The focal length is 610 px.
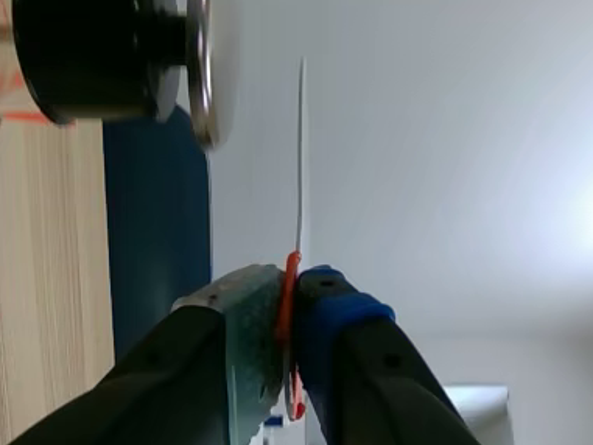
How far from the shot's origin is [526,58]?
1.22m

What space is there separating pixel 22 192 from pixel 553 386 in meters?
2.65

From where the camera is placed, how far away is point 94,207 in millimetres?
502

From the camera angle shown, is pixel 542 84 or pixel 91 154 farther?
pixel 542 84

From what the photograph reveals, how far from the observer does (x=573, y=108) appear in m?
1.35

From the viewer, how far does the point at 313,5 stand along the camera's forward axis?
3.667 ft

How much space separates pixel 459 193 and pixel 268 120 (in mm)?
596

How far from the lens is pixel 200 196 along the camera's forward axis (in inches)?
24.31

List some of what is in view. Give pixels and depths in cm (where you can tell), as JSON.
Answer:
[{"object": "cap", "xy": [209, 30], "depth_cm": 12.0}, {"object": "paddle", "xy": [302, 139]}]

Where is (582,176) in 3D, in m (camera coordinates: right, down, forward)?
(0.763, -0.124, 1.579)

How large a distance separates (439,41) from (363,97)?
0.708 ft

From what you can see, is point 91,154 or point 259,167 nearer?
point 91,154

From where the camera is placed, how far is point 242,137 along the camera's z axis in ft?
4.84

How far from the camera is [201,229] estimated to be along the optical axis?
0.63m

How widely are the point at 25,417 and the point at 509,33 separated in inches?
42.91

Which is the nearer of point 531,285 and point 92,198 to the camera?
point 92,198

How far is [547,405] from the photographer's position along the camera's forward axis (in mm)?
2530

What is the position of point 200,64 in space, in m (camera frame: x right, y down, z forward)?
(-0.018, -0.030, 0.121)
